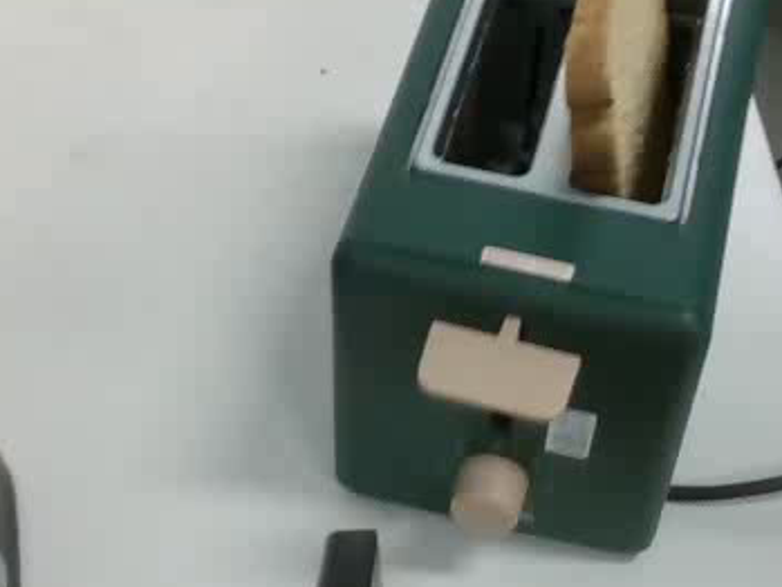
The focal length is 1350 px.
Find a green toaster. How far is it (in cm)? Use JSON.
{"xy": [523, 314], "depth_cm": 43.9}
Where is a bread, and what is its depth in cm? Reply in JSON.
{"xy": [617, 43], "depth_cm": 45.1}
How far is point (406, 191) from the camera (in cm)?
45.3
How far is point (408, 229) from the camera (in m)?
0.444
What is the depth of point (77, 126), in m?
0.688
